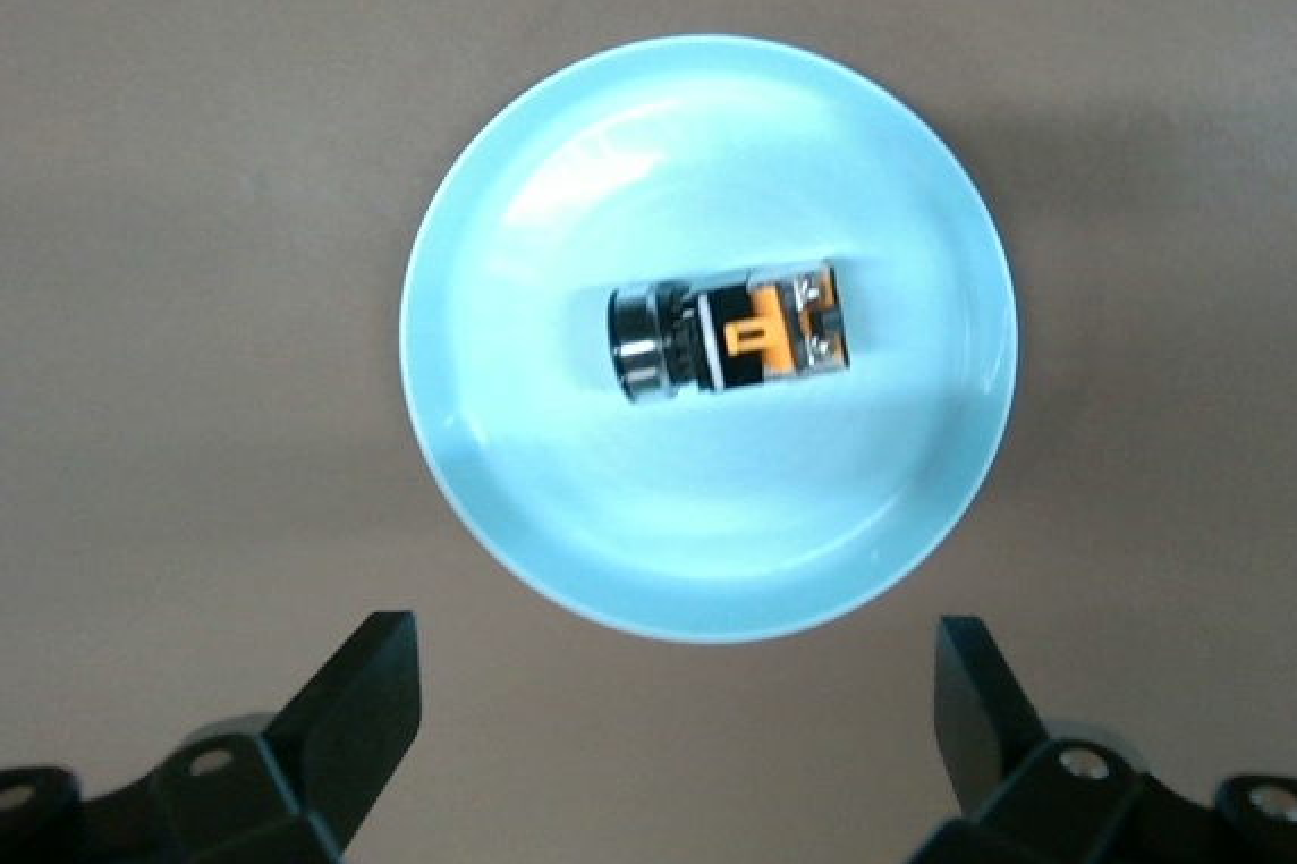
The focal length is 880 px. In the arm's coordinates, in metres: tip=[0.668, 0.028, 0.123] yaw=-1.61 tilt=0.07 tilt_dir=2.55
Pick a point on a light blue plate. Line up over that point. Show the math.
Light blue plate: pixel (733, 515)
Where the gripper would land: (714, 470)
Gap right in the image ≈ 0.007 m
Gap up in the image ≈ -0.016 m
Image right, in the arm's axes = (cos(yaw), sin(yaw)) = (cos(-1.61), sin(-1.61)) = (-0.039, -0.999)
Image up, in the arm's axes = (-sin(yaw), cos(yaw)) = (0.999, -0.039)
Move = gap right × image right + gap up × image up = 0.007 × (-0.039, -0.999) + (-0.016) × (0.999, -0.039) = (-0.016, -0.006) m
New position = tip + move = (0.668, 0.028) + (-0.016, -0.006) = (0.652, 0.022) m
Distance to move = √((-0.016)² + (-0.006)²) = 0.017 m
Already lined up (within 0.02 m)? 0.017 < 0.02, so yes
